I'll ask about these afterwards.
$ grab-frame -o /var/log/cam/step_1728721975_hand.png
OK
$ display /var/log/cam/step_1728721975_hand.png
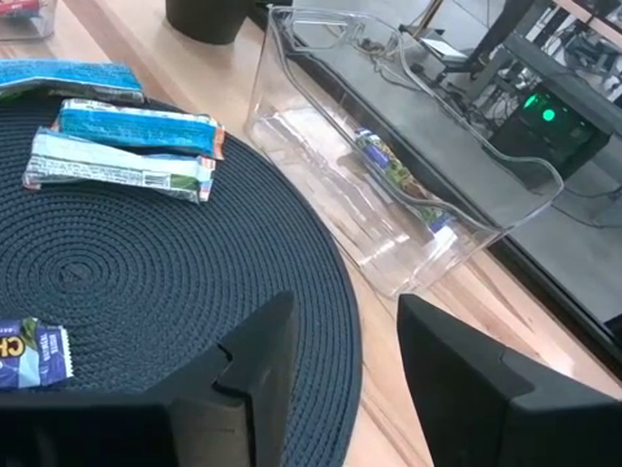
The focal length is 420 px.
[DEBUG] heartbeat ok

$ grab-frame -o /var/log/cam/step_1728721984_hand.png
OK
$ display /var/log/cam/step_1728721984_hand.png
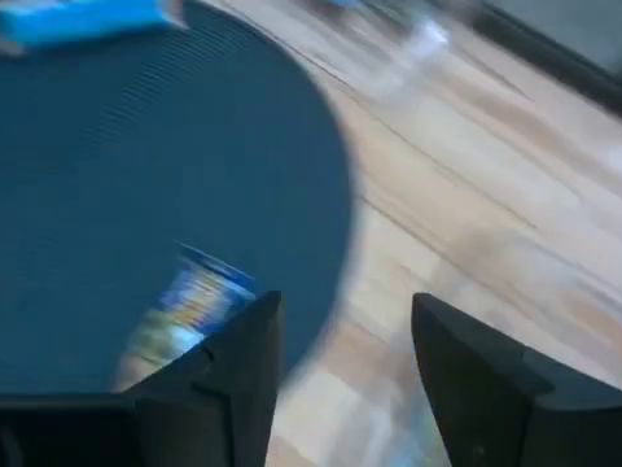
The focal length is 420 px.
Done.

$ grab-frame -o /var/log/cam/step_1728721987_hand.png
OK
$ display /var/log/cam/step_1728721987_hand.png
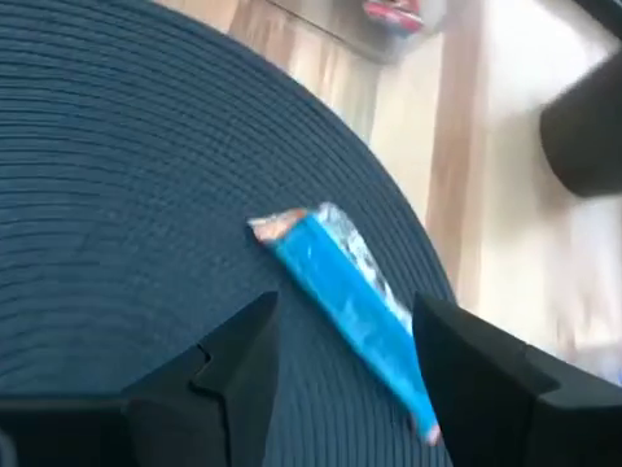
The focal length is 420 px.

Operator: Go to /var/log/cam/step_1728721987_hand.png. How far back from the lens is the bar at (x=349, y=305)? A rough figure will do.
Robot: 18 centimeters
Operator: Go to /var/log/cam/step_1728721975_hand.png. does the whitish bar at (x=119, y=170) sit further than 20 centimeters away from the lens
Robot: Yes
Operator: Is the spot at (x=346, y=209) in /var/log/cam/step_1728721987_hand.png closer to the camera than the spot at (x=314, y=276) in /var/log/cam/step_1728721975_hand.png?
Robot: Yes
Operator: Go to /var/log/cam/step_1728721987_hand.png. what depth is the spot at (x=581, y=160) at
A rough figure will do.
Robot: 29 centimeters
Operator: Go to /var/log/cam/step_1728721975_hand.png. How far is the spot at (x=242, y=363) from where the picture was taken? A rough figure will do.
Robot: 7 centimeters
